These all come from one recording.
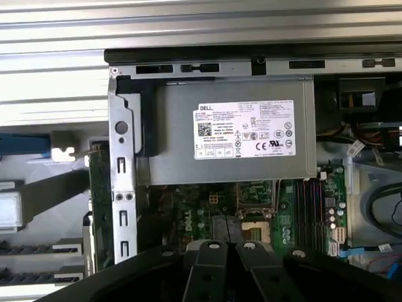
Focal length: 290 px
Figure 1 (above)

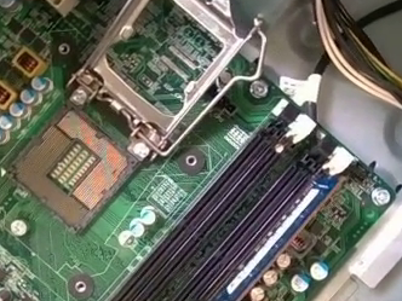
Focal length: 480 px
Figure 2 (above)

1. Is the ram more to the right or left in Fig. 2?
Right.
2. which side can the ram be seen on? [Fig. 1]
Left.
